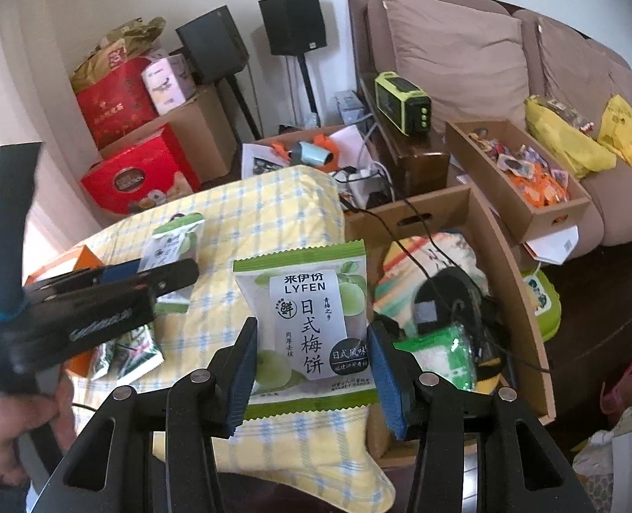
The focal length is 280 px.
Which is more close to camera, point (339, 318) or point (357, 76)?
=> point (339, 318)
Which is more close to camera, point (231, 113) or point (146, 110)?
=> point (146, 110)
Which is more close to camera, point (527, 336) or point (395, 230)?
=> point (527, 336)
